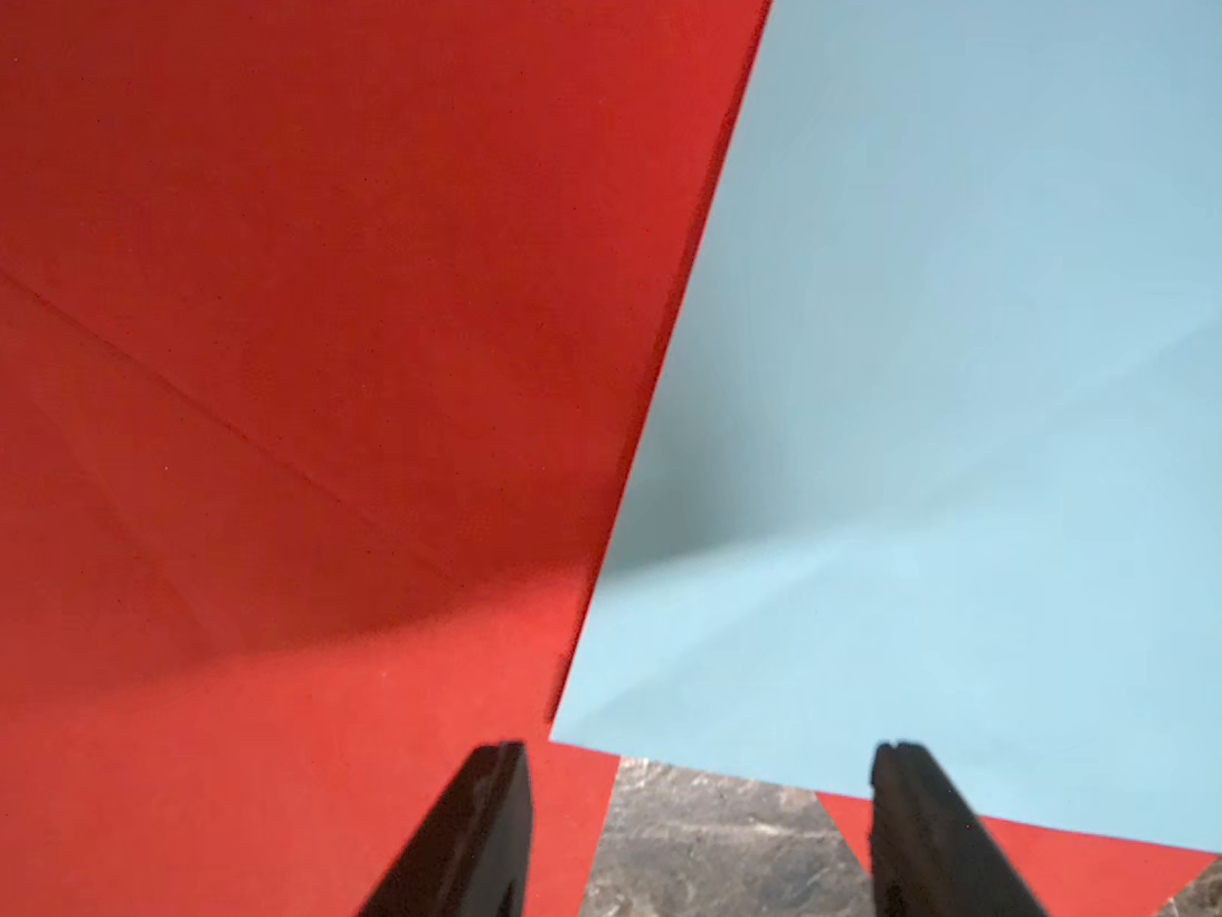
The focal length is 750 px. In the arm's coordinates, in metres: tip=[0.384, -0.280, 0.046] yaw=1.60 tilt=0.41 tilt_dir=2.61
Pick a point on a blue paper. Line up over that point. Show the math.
Blue paper: pixel (1209, 67)
Going straight down, the gripper lands at: (656, 655)
Error right in the image ~ 0.098 m
Error up in the image ~ 0.092 m
Image right, in the arm's axes = (cos(yaw), sin(yaw)) = (cos(1.60), sin(1.60)) = (-0.029, 1.000)
Image up, in the arm's axes = (-sin(yaw), cos(yaw)) = (-1.000, -0.029)
Move = error right * image right + error up * image up = 0.098 * (-0.029, 1.000) + 0.092 * (-1.000, -0.029) = (-0.095, 0.095) m
Goal = tip + move = (0.384, -0.280) + (-0.095, 0.095) = (0.289, -0.185) m
Distance to move = sqrt((-0.095)**2 + 0.095**2) = 0.134 m
Lined up before the move (within 0.02 m)? 0.134 >= 0.02, so no
